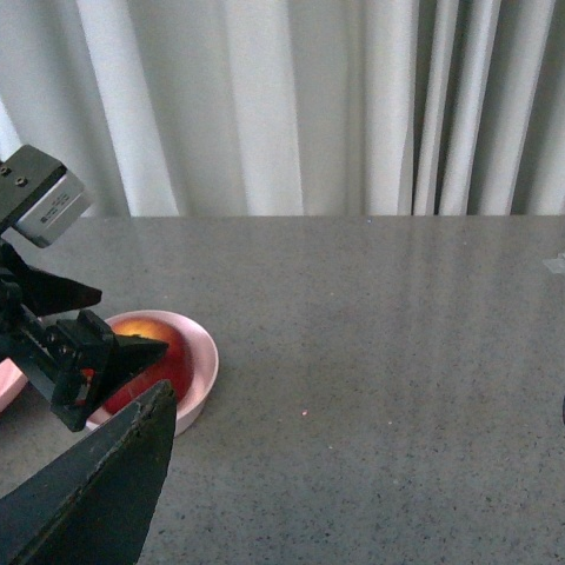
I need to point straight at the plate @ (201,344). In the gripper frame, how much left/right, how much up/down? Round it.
0.12 m to the left, 0.18 m down
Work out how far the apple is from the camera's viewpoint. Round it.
about 0.38 m
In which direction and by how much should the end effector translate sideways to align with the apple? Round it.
0.14 m to the left
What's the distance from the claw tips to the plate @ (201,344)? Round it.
about 0.33 m
